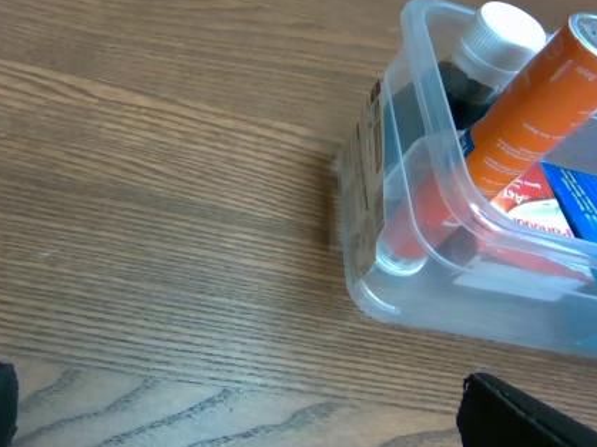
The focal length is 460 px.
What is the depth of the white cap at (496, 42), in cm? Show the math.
Real size ~ 3.3 cm
Opposite edges: (466, 72), (526, 13)
Size in the image = sqrt((526 - 466)**2 + (72 - 13)**2) = 84 px
Distance = focal length * real size / size in the image = 460 * 3.3 / 84 = 18.1 cm
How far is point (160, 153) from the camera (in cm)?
24.9
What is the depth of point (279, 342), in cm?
21.0
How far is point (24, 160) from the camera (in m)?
0.224
